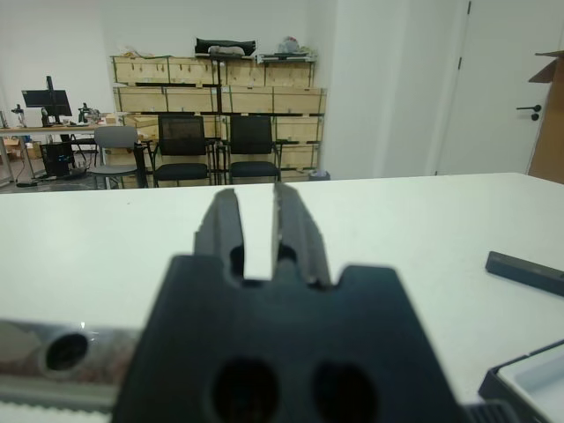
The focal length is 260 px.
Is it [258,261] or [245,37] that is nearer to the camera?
[258,261]

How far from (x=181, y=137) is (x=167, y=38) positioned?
54.73 inches

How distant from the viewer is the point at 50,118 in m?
2.792

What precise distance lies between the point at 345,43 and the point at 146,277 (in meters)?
2.724

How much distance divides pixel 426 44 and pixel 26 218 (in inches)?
111.33

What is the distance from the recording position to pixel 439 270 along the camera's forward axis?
303mm

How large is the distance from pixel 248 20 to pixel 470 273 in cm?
348.2

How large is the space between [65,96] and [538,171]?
163.54 inches

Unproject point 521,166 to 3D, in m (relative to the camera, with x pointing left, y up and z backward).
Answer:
(-1.678, 0.313, -1.689)

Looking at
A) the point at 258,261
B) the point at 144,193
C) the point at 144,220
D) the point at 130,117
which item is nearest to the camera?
the point at 258,261

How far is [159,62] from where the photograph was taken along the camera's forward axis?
2.733m

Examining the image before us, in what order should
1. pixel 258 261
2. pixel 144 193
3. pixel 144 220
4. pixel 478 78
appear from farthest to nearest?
pixel 478 78
pixel 144 193
pixel 144 220
pixel 258 261

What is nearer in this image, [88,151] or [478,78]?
[478,78]

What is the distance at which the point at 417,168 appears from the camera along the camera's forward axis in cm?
246.5

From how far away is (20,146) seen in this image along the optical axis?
2.818 meters

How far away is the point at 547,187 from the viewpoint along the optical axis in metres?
0.629

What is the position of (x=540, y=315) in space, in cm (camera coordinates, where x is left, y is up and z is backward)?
(-25.3, -9.6, -23.2)

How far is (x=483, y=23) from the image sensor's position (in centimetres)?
185.3

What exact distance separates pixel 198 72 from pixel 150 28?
77.8 centimetres

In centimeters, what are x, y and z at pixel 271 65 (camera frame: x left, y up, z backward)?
(-3.2, 161.0, -283.0)

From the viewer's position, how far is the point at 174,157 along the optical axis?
249.6cm

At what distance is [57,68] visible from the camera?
290.6 cm
